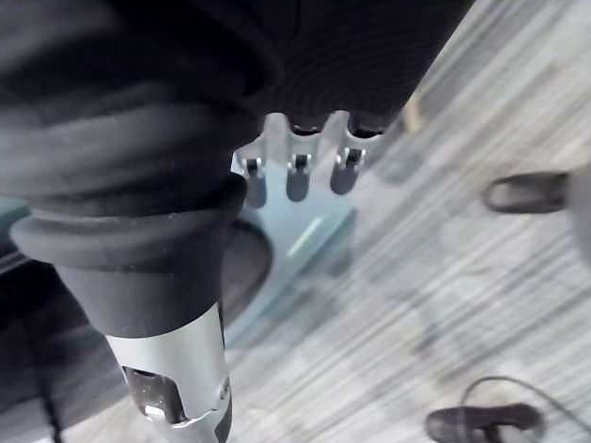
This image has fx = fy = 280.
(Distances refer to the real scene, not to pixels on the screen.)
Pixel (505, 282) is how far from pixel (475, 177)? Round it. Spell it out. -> twenty centimetres
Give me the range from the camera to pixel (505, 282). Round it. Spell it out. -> fifty-three centimetres
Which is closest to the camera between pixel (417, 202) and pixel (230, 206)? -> pixel (230, 206)
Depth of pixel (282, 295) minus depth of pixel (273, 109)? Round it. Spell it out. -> sixty-seven centimetres
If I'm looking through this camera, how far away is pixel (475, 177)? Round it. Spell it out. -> fifty-six centimetres
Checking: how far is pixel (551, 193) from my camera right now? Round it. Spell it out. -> fifty-one centimetres
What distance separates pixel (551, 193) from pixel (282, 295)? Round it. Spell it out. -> fifty-nine centimetres
